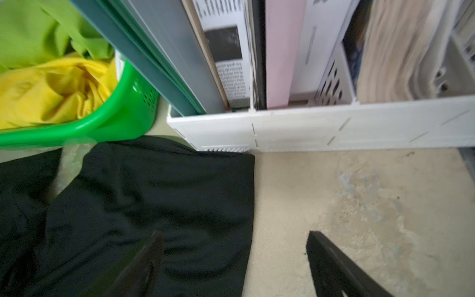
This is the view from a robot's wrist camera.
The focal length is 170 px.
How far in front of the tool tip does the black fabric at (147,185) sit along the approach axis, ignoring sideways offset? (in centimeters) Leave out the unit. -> 12.8
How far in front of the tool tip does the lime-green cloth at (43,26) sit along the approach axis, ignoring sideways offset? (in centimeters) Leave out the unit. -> 16.4
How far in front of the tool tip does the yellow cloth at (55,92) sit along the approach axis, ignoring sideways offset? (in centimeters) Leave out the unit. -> 11.6
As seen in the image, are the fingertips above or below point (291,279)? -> above
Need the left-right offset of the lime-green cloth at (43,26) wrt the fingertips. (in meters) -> 0.222 to the left
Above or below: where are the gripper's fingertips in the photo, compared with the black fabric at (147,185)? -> below
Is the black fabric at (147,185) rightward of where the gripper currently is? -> no
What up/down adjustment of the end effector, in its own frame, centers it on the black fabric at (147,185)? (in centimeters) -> 6.4 down
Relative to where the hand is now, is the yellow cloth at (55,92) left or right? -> left
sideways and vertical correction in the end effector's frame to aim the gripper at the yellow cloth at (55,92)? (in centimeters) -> 19.1 to the left, 5.8 up
